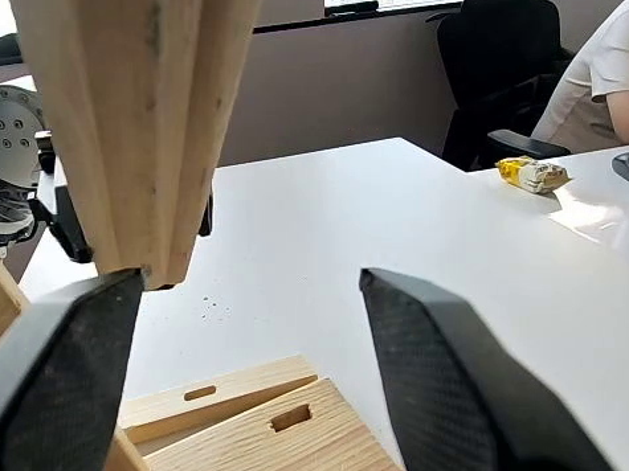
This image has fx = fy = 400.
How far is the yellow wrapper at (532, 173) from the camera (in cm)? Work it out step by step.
Actual span ~ 5.0 cm
Edge pixels: (528, 191), (536, 160)
Span in pixels = sqrt((536 - 528)**2 + (191 - 160)**2) = 32 px
Depth = focal length * actual span / span in pixels = 400 * 5.0 / 32 = 62.5 cm
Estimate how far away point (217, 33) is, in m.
0.090
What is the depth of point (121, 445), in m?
0.265
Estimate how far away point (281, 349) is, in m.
0.427
